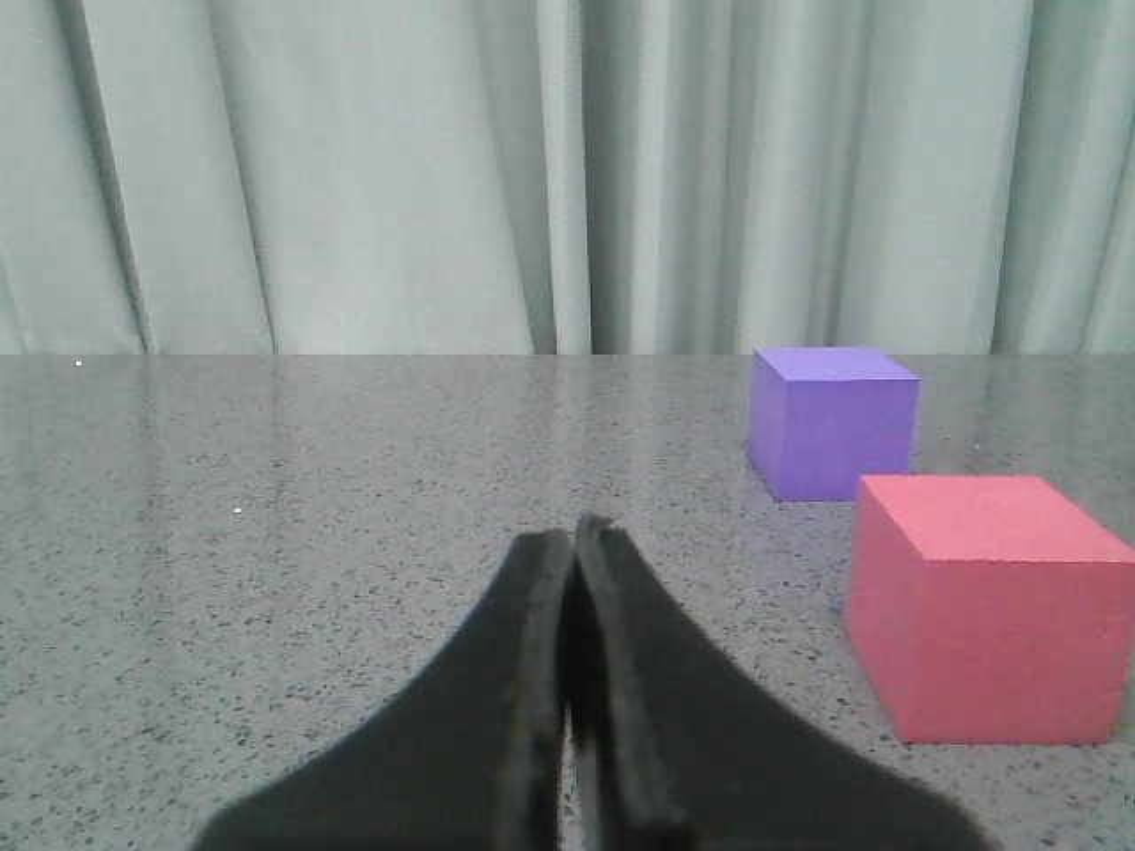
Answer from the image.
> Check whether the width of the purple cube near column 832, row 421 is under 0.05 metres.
Nope.
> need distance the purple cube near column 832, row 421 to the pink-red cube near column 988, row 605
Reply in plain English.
~0.166 metres
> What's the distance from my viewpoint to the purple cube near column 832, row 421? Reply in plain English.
0.400 metres, roughly.
